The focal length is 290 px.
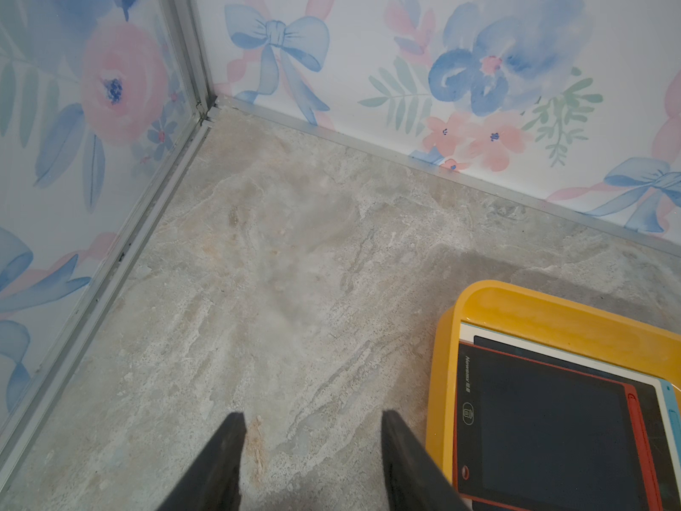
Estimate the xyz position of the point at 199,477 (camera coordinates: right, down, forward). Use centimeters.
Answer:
(-3.2, 4.8, 6.2)

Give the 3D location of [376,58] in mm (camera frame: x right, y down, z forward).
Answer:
(44, -240, 380)

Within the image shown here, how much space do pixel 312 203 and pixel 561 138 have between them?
0.352m

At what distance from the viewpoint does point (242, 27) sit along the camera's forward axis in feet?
1.239

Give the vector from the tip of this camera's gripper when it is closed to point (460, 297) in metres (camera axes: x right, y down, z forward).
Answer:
(0.130, -0.010, 0.212)

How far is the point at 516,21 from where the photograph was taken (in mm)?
329

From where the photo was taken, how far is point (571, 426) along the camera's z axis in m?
0.349

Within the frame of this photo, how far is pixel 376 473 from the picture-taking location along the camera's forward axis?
0.956 ft

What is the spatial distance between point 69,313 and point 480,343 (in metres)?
0.501

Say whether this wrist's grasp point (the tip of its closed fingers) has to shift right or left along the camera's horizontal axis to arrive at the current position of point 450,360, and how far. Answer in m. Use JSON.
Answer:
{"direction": "right", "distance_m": 0.112}

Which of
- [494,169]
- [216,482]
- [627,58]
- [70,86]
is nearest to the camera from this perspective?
[216,482]

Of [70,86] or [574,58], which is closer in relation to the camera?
[70,86]

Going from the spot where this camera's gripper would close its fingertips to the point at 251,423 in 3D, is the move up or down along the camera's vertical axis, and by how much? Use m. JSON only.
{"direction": "down", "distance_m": 0.109}

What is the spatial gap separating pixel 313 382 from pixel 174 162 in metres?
0.351

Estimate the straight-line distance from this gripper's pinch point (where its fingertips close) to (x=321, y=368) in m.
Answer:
0.233

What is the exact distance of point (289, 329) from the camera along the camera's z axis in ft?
1.068

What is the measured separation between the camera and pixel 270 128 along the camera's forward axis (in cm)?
43.0

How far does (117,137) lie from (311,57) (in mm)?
270

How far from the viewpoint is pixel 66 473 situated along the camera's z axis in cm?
23.6

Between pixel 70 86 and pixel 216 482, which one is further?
pixel 70 86

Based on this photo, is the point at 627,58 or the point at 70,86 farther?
the point at 627,58

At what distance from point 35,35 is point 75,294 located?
9.84 inches

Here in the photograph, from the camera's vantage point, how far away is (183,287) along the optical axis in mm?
318

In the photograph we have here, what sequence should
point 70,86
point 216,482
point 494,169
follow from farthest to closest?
point 494,169
point 70,86
point 216,482

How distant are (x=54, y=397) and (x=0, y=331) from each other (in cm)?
7.8

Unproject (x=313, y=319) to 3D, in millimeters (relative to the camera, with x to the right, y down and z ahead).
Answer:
(-33, 71, 336)

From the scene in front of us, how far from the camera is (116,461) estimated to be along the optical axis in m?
0.248
